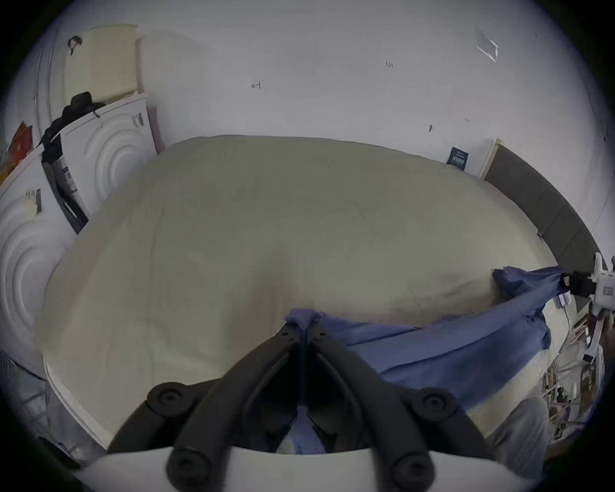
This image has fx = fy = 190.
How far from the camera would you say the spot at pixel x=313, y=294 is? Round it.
0.25 meters

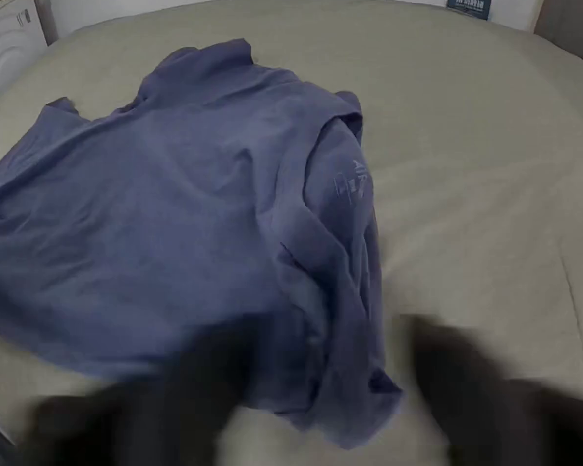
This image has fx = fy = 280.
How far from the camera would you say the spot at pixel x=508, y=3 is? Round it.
0.57 meters

